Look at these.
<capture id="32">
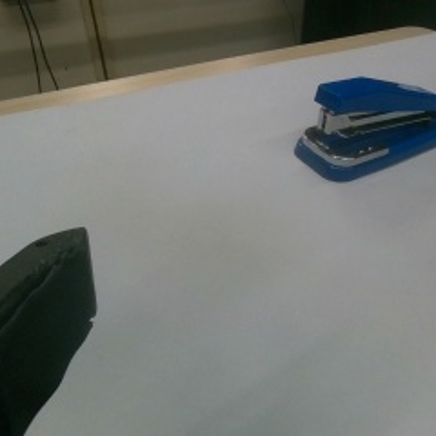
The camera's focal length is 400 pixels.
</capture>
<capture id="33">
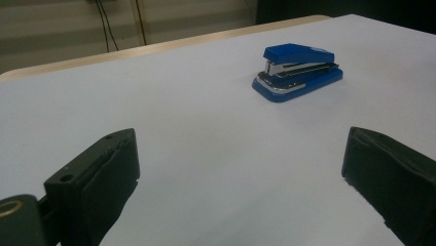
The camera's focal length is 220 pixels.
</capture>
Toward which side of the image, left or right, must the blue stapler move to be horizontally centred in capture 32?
left

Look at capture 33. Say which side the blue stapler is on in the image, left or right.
right

